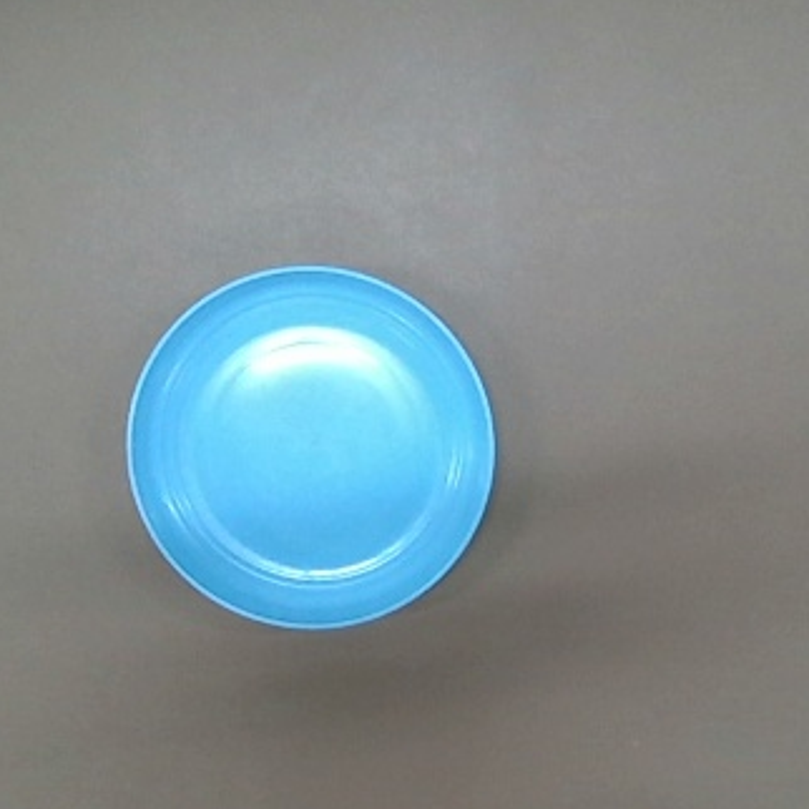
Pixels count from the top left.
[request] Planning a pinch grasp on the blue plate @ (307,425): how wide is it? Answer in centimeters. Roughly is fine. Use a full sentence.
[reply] Measured across, the blue plate @ (307,425) comes to 20 centimetres.
